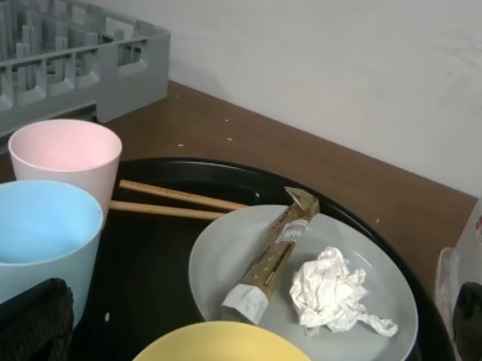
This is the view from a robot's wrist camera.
lateral offset of the bowl at (221,355) from the gripper fingers?
left: 24 mm

vertical gripper-frame offset to the bowl at (221,355)?
down: 139 mm

From where this photo was taken, how far away is the bowl at (221,355)?
241 mm

